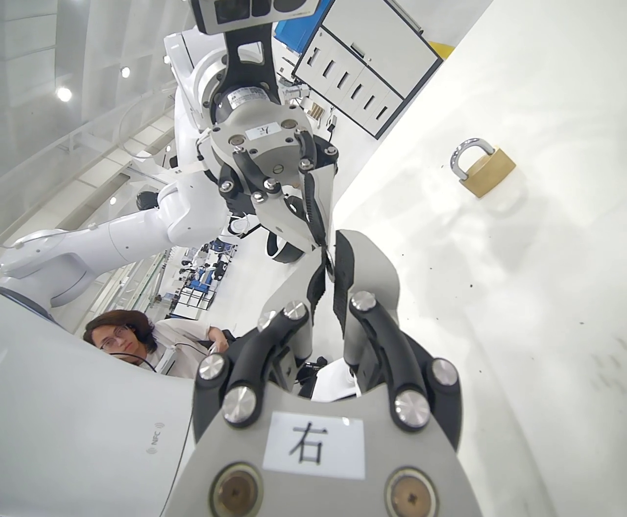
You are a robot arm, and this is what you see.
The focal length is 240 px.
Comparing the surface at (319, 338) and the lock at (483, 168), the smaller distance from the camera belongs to the lock at (483, 168).
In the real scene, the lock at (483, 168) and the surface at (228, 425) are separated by 27.6 cm, point to point.
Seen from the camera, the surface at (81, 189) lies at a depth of 367.4 cm.
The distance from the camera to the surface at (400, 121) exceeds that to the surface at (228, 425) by 39.7 cm.
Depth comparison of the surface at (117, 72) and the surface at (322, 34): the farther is the surface at (117, 72).
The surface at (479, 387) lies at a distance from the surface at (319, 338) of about 150.8 cm.
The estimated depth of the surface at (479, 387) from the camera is 18.5 cm.
